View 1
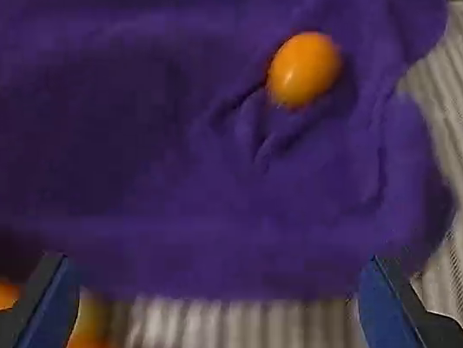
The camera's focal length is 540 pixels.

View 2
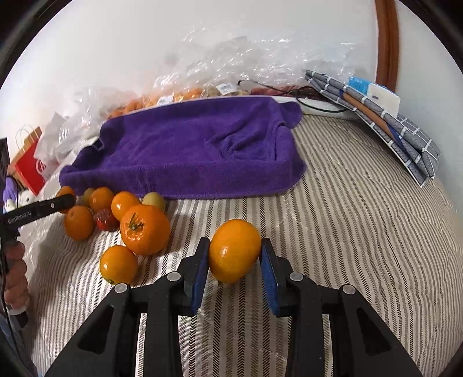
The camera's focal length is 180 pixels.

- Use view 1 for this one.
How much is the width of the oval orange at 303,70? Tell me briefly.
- A gripper closing on the oval orange at 303,70 needs an opening of about 43 millimeters.
